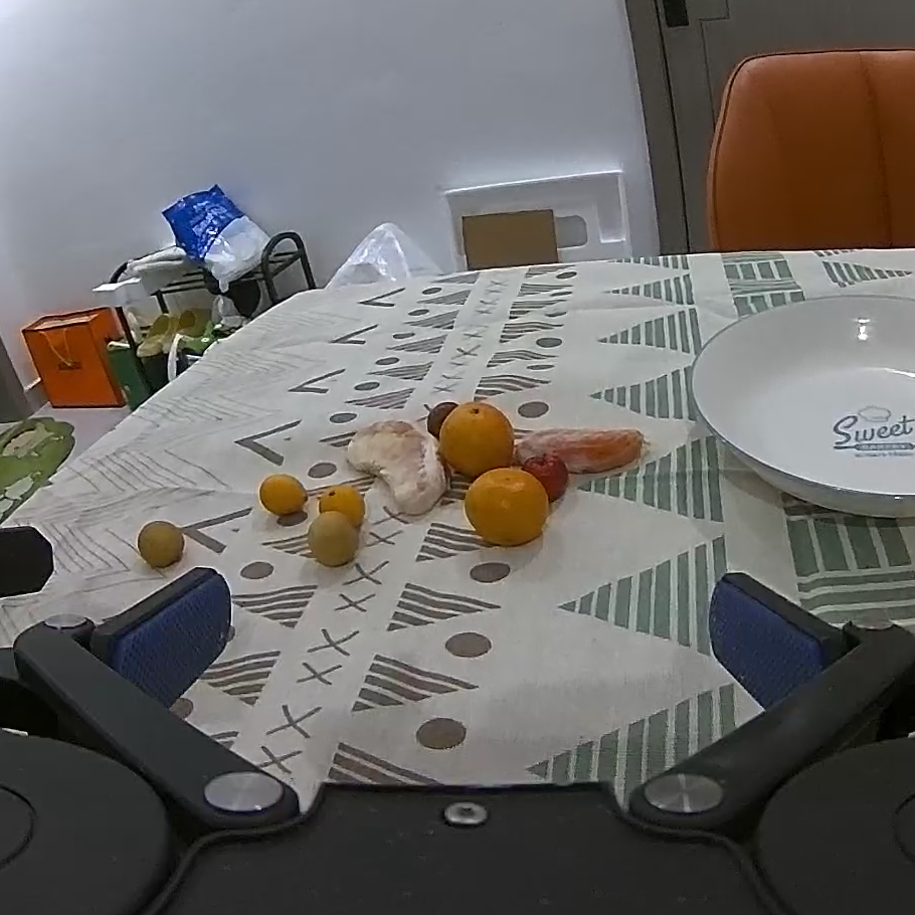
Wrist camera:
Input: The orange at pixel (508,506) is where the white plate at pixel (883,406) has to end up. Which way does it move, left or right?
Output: Left.
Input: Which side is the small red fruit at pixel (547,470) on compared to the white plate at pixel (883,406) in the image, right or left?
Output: Left.
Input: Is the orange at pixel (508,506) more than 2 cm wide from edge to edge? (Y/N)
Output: Y.
